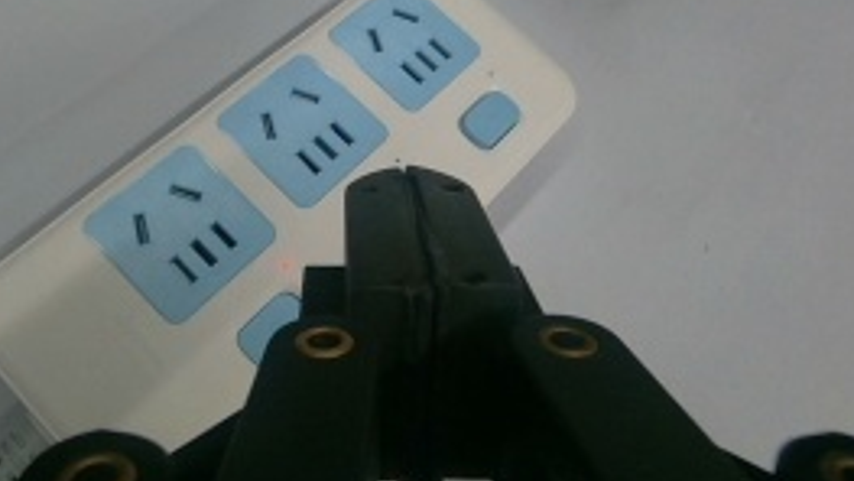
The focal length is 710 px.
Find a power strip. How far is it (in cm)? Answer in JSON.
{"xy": [125, 316], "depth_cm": 16.0}
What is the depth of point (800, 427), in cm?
21.3
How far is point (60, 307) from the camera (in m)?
0.159
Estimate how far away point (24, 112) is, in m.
0.206
